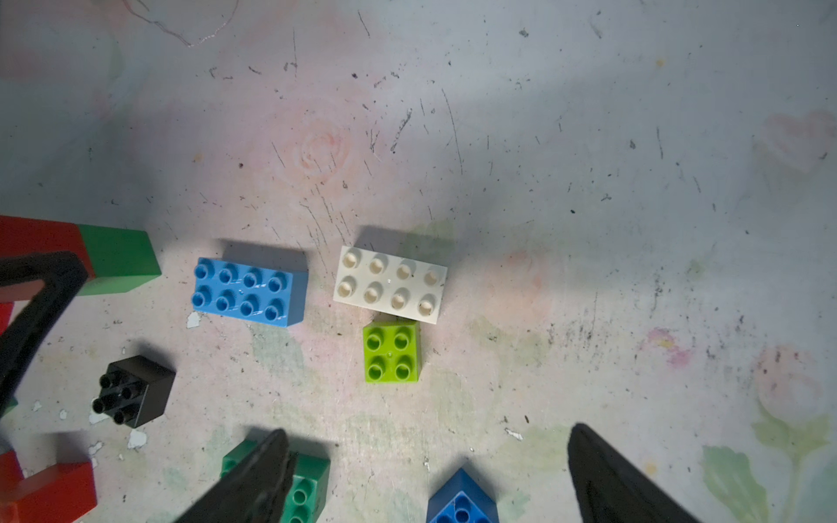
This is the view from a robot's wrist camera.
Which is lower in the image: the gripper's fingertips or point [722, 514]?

In the image, point [722, 514] appears lower than the gripper's fingertips.

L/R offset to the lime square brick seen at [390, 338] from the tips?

From here, 0.8 inches to the left.

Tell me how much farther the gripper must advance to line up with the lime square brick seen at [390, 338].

That'd be 3.1 inches.

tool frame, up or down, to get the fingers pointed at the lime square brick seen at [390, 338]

You'd move down.

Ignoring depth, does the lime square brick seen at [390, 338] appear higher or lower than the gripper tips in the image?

The lime square brick seen at [390, 338] is higher in the image.

